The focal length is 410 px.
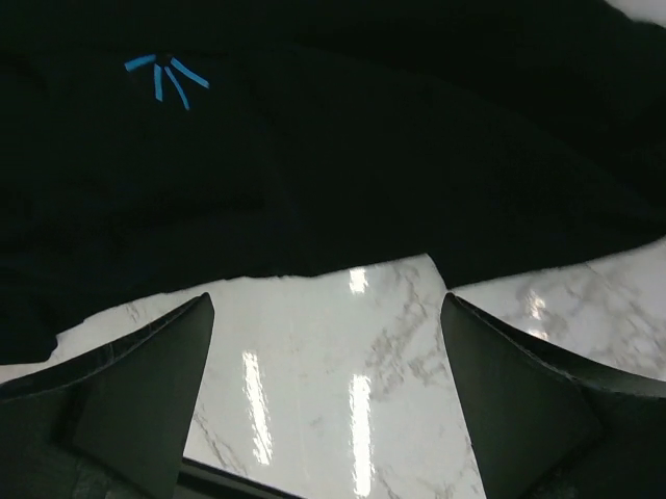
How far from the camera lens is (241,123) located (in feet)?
0.628

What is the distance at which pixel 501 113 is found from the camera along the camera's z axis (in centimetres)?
16.2

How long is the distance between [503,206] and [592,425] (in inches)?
5.05

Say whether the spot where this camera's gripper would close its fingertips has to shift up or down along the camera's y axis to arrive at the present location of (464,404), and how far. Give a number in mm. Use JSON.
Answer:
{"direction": "down", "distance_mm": 27}

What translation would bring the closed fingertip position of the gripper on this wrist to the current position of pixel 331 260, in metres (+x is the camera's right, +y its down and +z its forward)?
(0.002, -0.015, 0.069)

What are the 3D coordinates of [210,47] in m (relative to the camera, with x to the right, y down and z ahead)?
(-0.055, -0.092, 0.183)

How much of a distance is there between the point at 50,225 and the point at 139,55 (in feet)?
0.463

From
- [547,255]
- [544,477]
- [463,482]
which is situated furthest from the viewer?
[463,482]

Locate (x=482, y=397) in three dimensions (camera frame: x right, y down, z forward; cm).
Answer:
(4.1, 4.0, 11.0)

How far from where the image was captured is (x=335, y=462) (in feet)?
0.913

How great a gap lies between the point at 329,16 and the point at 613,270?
0.162 m

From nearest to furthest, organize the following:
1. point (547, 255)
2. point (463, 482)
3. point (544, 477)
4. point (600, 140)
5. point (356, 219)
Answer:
point (544, 477), point (600, 140), point (547, 255), point (356, 219), point (463, 482)

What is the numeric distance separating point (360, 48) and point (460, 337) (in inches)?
4.79

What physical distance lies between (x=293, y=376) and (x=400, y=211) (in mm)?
136

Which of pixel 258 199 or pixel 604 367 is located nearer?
pixel 604 367

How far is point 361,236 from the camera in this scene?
0.207 metres

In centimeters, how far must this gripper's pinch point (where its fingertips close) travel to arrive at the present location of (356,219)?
6.7

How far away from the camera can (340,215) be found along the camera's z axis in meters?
0.204

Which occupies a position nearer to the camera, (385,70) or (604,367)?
(604,367)

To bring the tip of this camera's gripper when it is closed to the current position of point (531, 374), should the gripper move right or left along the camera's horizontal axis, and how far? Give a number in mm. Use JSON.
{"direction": "right", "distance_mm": 43}

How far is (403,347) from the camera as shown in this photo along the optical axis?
227 millimetres

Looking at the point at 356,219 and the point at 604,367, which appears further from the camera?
the point at 356,219

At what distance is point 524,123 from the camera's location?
16.1 centimetres

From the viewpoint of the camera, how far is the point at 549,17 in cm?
14.8

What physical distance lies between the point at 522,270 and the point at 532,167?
0.046 meters

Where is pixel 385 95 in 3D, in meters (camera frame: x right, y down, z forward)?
(0.023, -0.066, 0.172)

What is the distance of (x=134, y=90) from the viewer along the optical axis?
20.9 cm
